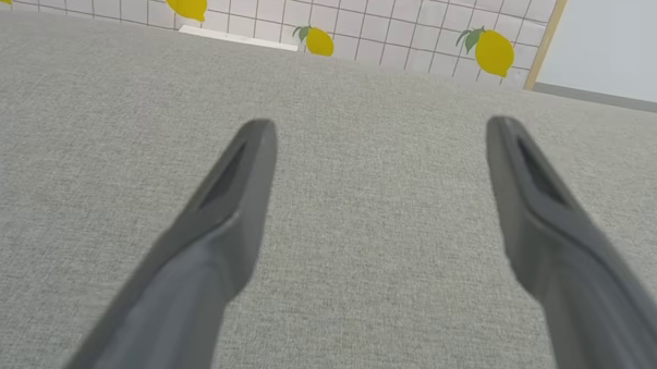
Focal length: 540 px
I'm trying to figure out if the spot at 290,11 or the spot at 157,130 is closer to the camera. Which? The spot at 157,130.
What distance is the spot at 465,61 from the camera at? Approx. 982 mm.
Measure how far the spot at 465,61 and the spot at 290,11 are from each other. Approx. 346 mm.
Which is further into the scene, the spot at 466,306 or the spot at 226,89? The spot at 226,89.
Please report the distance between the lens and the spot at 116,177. Approx. 300 mm.
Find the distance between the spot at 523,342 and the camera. Approx. 260 mm.
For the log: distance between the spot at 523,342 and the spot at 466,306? Approx. 30 mm.
